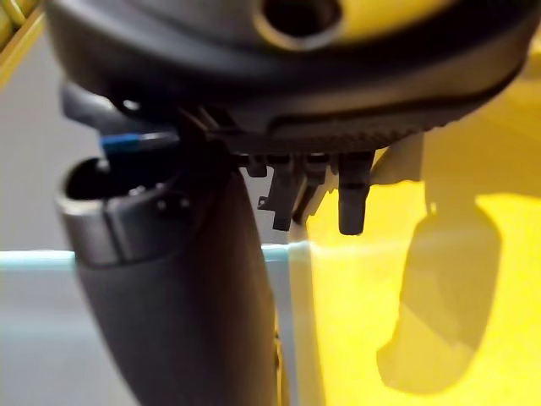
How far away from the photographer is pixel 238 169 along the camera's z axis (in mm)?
74

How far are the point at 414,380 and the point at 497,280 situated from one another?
0.07 metres

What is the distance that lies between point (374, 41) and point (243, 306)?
0.06m

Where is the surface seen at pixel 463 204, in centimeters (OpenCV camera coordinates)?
(8.1, -0.1, 11.1)

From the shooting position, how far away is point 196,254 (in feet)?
0.15

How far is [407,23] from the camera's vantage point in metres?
0.04

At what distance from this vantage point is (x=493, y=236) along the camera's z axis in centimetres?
10.1

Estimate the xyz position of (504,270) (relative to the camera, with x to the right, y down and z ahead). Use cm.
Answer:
(8.7, 2.4, 9.7)

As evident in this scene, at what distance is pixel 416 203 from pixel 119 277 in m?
0.14

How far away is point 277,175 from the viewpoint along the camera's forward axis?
0.13m

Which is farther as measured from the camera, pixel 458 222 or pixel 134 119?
pixel 458 222

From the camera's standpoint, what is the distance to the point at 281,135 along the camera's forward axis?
66mm

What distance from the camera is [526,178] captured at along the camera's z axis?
91 millimetres

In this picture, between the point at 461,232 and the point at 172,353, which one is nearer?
the point at 172,353

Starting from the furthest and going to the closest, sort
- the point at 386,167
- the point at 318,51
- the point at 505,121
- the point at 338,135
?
the point at 386,167 > the point at 505,121 > the point at 338,135 > the point at 318,51

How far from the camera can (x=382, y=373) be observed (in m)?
0.16

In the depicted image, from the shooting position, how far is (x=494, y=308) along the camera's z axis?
99 mm

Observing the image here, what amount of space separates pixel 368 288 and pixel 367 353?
4.4 centimetres

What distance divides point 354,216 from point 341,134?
0.08 meters

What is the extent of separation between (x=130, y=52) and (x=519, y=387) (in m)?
0.15

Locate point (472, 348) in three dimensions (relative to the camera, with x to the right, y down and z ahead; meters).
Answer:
(0.082, 0.059, 0.106)

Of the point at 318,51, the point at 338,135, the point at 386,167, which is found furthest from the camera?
the point at 386,167

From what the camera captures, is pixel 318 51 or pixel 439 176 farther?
pixel 439 176
